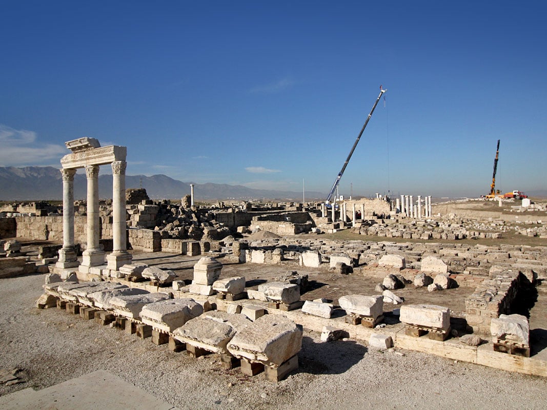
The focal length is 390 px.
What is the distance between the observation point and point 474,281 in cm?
1004

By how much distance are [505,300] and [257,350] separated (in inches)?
200

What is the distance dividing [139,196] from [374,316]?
2861cm

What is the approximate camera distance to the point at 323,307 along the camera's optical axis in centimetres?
776

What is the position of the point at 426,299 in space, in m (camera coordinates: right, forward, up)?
(3.53, 9.05, -2.17)

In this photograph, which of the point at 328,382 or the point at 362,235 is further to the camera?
the point at 362,235

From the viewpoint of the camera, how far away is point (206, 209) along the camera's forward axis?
115 feet

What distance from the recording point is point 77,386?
567 centimetres

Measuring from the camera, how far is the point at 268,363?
550 cm

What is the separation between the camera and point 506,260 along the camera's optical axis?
13.7m

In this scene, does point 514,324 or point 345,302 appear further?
point 345,302

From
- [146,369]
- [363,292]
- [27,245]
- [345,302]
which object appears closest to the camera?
[146,369]

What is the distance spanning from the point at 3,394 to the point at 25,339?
102 inches

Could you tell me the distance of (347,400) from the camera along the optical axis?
197 inches

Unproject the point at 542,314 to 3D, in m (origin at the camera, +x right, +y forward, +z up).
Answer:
(5.40, 7.87, -2.20)

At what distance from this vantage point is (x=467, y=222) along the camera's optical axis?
35.9 m

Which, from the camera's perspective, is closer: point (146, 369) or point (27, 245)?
point (146, 369)

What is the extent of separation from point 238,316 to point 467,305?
4.16 meters

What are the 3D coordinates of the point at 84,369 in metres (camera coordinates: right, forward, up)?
(-3.02, 6.28, -2.63)

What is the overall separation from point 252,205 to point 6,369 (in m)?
49.3

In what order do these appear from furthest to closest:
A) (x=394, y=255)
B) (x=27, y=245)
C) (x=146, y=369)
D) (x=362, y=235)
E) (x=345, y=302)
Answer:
1. (x=362, y=235)
2. (x=27, y=245)
3. (x=394, y=255)
4. (x=345, y=302)
5. (x=146, y=369)

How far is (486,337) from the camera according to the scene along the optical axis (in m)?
6.56

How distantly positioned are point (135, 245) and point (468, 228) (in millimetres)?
24597
